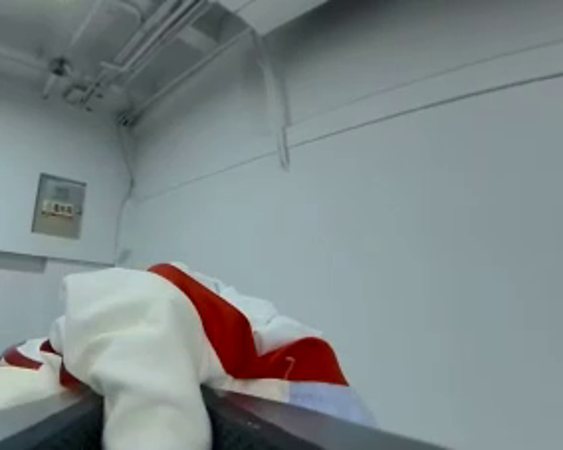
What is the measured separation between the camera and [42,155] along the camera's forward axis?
6.532ft

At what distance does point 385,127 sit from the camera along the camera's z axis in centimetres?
148.4

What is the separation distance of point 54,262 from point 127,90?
1734mm

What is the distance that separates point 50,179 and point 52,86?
894 mm

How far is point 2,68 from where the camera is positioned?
1653 mm

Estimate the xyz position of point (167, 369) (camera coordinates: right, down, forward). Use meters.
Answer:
(-0.034, 0.047, 0.085)

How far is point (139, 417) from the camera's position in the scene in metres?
0.073

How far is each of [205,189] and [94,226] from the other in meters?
1.216

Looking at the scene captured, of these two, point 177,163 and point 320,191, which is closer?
point 320,191

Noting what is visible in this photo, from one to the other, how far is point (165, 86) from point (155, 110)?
14.65 inches

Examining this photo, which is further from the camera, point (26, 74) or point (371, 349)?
point (26, 74)

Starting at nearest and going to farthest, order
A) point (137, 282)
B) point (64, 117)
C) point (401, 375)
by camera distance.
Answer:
point (137, 282), point (401, 375), point (64, 117)

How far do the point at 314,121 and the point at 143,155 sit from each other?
1.757 m

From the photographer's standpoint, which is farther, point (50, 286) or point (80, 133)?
point (80, 133)

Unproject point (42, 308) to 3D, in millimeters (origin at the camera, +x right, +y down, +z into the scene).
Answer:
(-1955, 721, 1900)

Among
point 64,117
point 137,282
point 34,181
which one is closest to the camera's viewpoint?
point 137,282

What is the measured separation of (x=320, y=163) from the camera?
1.646 m

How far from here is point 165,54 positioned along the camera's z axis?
2.229 m

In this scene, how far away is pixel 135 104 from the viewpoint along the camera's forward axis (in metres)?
2.566

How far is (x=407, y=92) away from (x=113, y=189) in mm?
2494

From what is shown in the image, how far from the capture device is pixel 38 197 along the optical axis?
1937 millimetres

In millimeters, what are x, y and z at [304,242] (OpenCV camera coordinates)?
(117, 90, 1599)

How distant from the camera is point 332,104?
167.3cm
